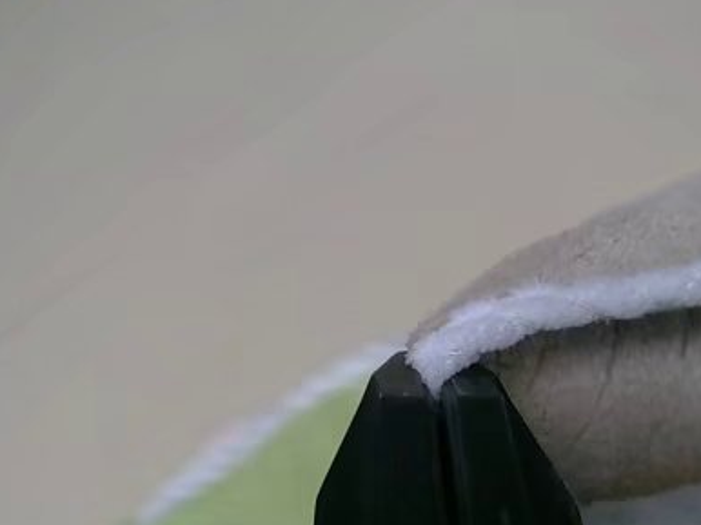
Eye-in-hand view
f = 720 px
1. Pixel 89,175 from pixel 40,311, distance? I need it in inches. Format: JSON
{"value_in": 3.9}
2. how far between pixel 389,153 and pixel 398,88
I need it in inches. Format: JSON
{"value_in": 1.6}
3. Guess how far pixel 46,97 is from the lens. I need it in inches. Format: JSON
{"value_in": 21.6}
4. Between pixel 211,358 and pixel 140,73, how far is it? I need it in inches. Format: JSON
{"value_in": 10.6}
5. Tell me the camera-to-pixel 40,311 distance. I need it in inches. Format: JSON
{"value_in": 14.9}
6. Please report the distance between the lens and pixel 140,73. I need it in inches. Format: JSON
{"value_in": 19.2}
